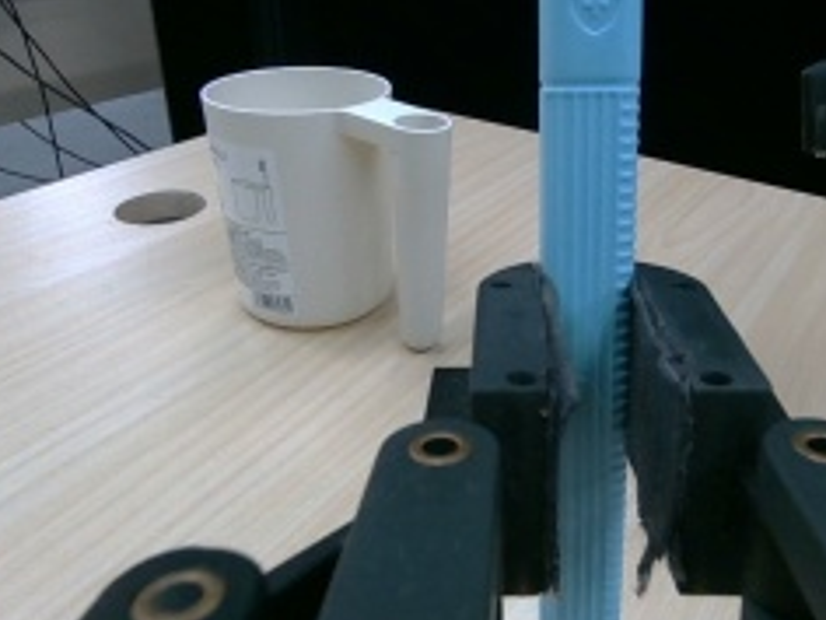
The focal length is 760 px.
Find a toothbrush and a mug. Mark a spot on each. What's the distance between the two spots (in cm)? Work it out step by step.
Toothbrush: at (589, 204), depth ≈ 8.3 cm
Mug: at (316, 197), depth ≈ 29.8 cm
Gap across the image ≈ 9.2 cm
Depth gap = 29.8 - 8.3 = 21.5 cm
Distance = sqrt(gap across the image^2 + depth gap^2) = sqrt(9.2^2 + 21.5^2) = 23.4 cm
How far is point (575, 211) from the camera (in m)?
0.084
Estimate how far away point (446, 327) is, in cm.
34.2
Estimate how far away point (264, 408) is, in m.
0.285
